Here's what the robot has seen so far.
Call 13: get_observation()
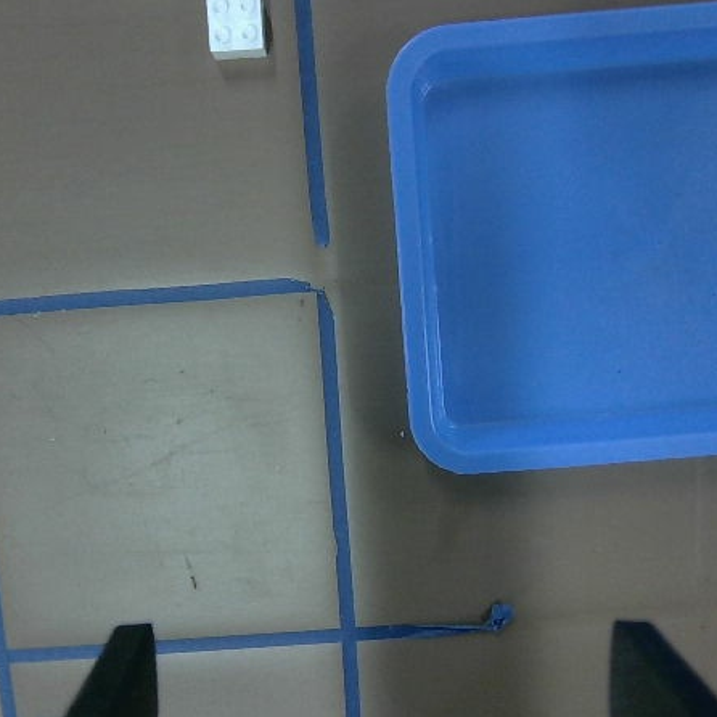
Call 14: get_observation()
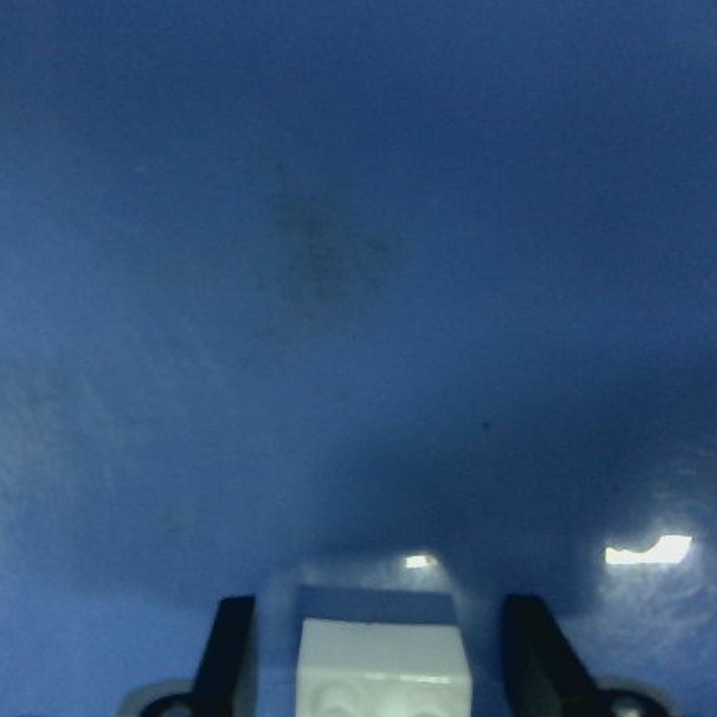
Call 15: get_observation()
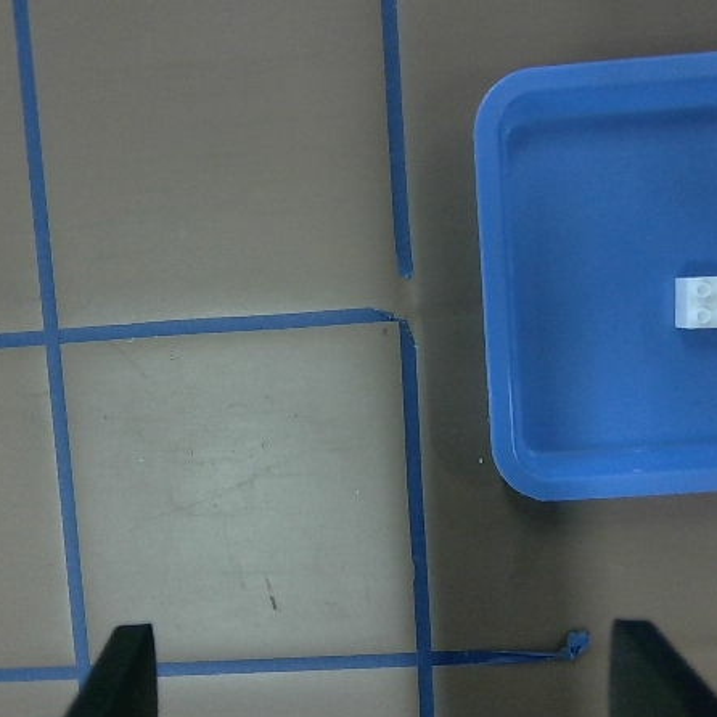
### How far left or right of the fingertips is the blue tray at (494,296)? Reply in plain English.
About 3.5 in right, I think.

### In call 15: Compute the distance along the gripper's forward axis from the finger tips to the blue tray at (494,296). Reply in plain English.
About 12.2 in, forward only.

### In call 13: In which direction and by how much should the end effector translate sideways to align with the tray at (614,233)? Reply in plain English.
6.6 in right.

